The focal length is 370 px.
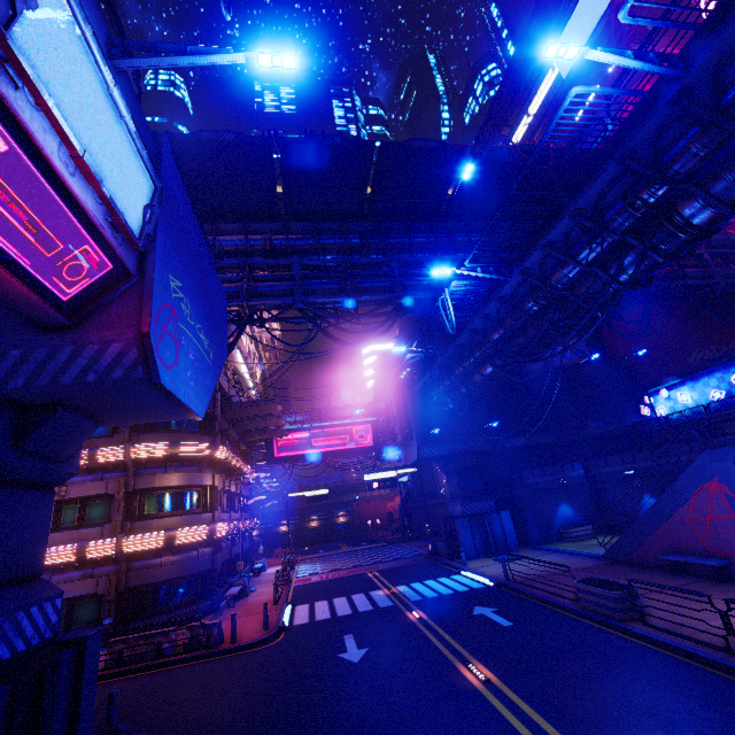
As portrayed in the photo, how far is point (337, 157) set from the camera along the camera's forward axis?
53.7ft

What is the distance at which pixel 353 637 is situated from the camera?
14.3 m

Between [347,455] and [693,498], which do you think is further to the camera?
[347,455]

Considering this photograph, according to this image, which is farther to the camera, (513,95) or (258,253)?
(513,95)

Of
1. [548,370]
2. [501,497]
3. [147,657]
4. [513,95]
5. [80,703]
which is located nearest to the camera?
[80,703]

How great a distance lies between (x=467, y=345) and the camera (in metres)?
20.5

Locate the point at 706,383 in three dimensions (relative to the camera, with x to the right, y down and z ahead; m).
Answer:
(24.01, 1.10, 26.00)

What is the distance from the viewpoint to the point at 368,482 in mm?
31156

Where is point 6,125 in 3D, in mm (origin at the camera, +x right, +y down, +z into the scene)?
(-4300, -2878, 4375)

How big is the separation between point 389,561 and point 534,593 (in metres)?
17.7

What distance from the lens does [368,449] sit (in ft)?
155

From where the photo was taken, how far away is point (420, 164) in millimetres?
17328

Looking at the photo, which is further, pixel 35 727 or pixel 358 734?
pixel 358 734

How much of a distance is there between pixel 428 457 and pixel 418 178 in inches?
755

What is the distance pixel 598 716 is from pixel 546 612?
6892mm

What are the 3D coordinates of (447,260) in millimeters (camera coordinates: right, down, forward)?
(4310, -5798, 19844)

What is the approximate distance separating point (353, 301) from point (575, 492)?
23235mm

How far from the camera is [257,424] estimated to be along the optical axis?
33344 millimetres

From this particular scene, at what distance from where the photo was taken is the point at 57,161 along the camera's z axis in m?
5.02

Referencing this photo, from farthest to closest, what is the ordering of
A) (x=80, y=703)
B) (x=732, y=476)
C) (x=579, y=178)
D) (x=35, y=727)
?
1. (x=732, y=476)
2. (x=579, y=178)
3. (x=80, y=703)
4. (x=35, y=727)

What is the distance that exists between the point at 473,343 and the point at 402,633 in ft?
46.6

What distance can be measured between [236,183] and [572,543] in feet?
98.0

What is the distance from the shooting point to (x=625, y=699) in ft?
26.2
